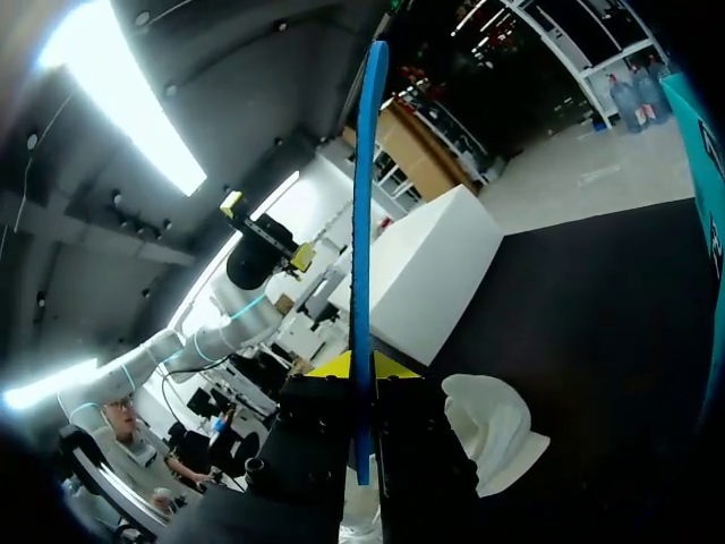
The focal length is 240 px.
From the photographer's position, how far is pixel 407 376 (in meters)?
0.090

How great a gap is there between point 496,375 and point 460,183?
10.807 feet

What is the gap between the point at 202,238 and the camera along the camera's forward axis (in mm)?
4227

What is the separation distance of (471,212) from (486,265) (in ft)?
0.338

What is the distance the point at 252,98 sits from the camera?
2612mm

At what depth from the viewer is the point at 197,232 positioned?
165.14 inches

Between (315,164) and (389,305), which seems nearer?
(389,305)

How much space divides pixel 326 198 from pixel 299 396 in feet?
16.827

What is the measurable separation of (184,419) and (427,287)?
5.843 metres

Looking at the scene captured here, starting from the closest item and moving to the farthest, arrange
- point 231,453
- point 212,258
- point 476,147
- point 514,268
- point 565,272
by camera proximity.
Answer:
1. point 565,272
2. point 514,268
3. point 231,453
4. point 476,147
5. point 212,258

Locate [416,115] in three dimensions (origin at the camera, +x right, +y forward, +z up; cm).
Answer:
(70.5, 272.8, 206.3)

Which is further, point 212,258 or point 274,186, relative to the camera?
point 274,186

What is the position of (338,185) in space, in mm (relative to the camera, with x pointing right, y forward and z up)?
(-568, 4999, 1787)

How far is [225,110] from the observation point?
7.848 feet

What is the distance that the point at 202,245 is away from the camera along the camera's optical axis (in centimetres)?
422.6

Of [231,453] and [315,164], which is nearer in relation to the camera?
[231,453]

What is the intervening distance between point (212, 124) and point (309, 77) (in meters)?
1.928

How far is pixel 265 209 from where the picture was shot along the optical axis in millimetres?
4553

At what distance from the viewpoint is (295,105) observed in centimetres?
371.9

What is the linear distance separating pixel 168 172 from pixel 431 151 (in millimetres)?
3081

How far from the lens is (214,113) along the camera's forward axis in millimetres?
2257

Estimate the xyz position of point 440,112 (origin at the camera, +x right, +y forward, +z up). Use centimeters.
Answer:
(103.5, 266.9, 211.1)

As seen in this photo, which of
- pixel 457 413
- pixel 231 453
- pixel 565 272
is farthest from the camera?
pixel 231 453
